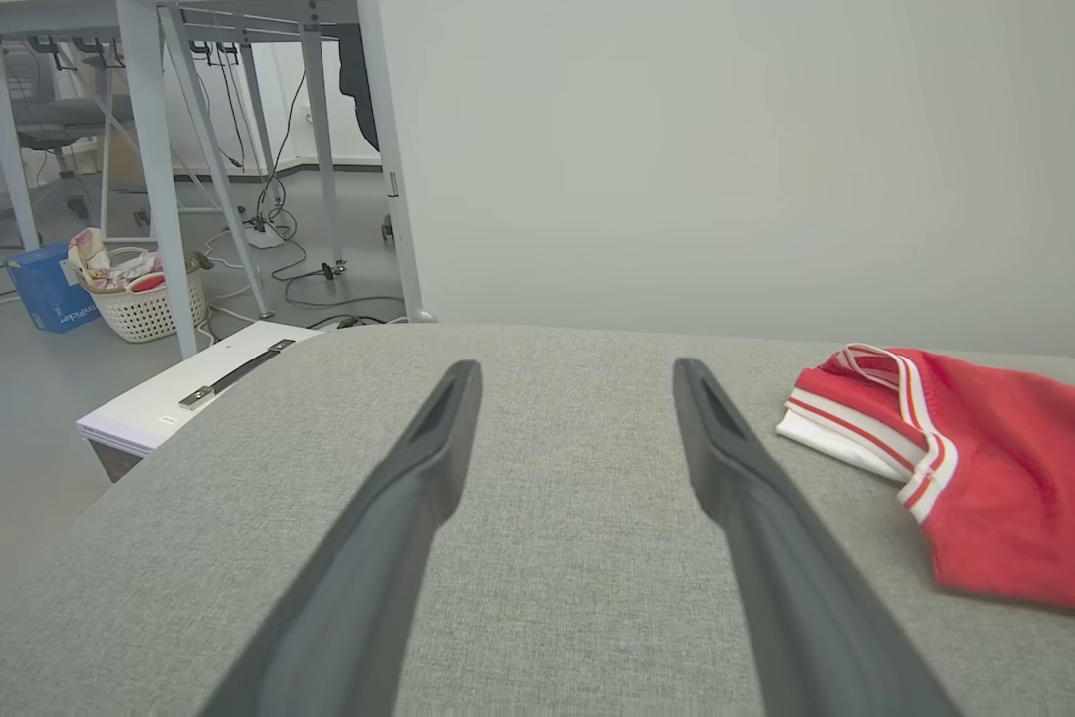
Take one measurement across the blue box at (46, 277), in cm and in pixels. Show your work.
Real span ~ 21.1 cm
Opposite edges: (34, 250), (69, 329)
Span in the image = sqrt((69 - 34)**2 + (329 - 250)**2) = 86 px
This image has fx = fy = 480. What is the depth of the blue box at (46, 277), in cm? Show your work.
Depth = focal length * real span / span in the image = 480 * 21.1 / 86 = 117.8 cm
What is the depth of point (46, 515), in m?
0.734
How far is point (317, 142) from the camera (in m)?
1.368
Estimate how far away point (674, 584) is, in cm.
23.3
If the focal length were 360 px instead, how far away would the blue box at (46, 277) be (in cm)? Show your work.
Depth = focal length * real span / span in the image = 360 * 21.1 / 86 = 88.3 cm
